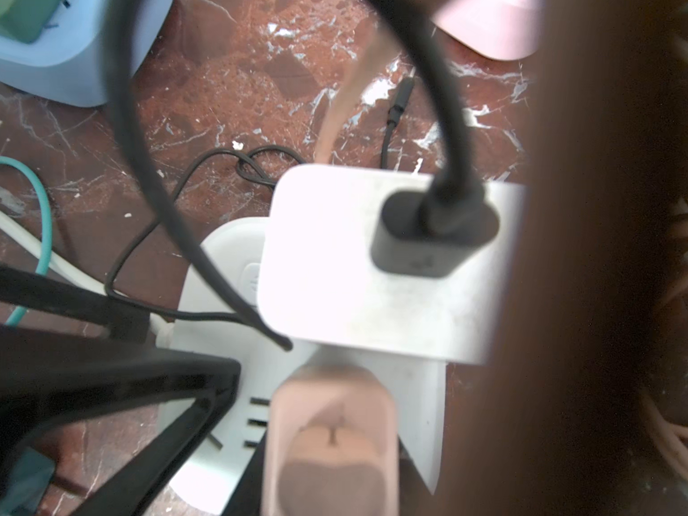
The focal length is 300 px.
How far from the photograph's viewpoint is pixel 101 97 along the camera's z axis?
0.155 metres

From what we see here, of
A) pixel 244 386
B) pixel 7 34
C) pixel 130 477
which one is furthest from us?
pixel 7 34

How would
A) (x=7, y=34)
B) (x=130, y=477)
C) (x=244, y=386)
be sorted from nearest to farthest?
(x=130, y=477) < (x=244, y=386) < (x=7, y=34)

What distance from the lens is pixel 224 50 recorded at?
0.172m

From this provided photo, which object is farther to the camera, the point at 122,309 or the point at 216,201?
the point at 216,201

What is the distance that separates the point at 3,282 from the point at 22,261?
8.5cm

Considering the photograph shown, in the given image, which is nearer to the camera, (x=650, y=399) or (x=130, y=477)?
(x=130, y=477)

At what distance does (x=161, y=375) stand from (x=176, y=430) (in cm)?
2.6

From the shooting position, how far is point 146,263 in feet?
0.468

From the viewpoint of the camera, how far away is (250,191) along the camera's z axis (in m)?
0.152

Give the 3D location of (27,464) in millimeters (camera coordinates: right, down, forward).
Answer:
(-127, 78, 112)

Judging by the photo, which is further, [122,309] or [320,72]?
[320,72]

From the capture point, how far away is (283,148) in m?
0.156

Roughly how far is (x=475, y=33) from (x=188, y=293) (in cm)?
18.4

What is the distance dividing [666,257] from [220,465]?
0.206 metres

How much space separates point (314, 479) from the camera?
0.178ft

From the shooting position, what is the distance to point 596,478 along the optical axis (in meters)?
0.126

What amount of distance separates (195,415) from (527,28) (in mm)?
207

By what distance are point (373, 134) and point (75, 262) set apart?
162mm

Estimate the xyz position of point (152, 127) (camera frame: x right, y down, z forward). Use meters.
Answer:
(-0.104, -0.066, 0.160)

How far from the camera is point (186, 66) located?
0.555 feet

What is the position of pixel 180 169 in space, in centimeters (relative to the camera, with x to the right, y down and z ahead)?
(-8.6, -4.3, 15.4)

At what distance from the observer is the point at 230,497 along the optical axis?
0.058 meters
